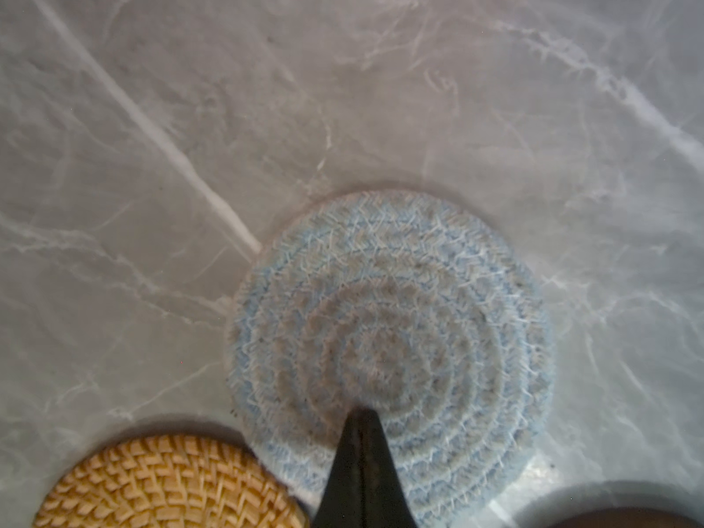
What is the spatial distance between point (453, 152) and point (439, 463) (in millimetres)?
94

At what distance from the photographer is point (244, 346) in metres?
0.098

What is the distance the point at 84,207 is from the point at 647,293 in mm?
188

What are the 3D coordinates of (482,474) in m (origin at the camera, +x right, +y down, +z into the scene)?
(0.042, 0.064, 0.095)

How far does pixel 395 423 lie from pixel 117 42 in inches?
5.63

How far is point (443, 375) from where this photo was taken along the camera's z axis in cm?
9.1

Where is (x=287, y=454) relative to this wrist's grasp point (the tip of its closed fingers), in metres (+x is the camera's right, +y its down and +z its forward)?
(-0.024, 0.010, 0.005)

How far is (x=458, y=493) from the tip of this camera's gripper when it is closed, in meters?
0.038

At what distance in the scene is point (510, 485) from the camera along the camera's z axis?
0.103 m

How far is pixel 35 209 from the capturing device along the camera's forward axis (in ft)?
0.336

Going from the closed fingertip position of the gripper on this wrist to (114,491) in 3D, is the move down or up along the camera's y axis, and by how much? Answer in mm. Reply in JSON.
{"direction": "down", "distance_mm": 25}

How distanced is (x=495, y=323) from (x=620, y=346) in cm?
4.7

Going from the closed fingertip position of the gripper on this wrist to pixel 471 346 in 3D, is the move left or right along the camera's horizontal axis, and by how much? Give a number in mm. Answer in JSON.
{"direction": "right", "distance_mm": 34}

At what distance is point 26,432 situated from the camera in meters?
0.112

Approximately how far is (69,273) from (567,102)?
17.1 centimetres

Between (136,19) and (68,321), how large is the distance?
96mm

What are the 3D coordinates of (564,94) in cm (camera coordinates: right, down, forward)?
(6.7, -4.9, 8.9)

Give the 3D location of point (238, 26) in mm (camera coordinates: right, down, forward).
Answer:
(-35, -69, 93)

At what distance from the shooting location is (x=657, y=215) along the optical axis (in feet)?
0.297

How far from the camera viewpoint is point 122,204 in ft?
0.330

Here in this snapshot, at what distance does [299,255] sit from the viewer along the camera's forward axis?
0.304ft

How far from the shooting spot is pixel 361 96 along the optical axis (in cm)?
9.3
